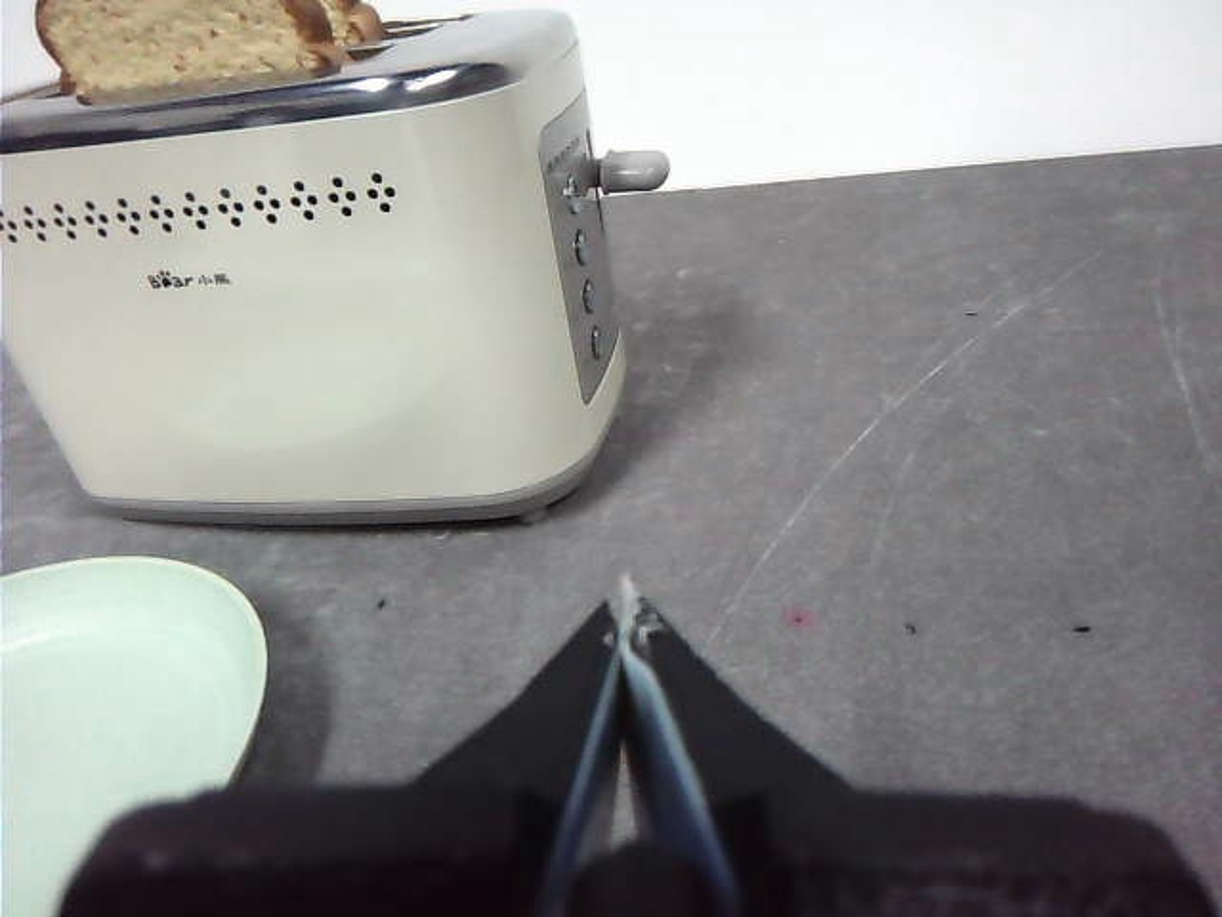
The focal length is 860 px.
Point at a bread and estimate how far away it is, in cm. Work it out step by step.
Position in the image: (111, 46)
Endpoints: (46, 48), (338, 48)
Apparent size = 338 - 46 = 292 px
True size ≈ 10.3 cm
Distance = focal length · true size / apparent size = 860 · 10.3 / 292 = 30.3 cm
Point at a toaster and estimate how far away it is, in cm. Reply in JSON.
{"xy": [302, 297], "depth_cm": 30.4}
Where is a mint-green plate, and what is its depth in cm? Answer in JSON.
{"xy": [134, 654], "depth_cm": 31.8}
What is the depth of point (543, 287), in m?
0.316
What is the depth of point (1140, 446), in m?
0.357
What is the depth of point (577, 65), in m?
0.348
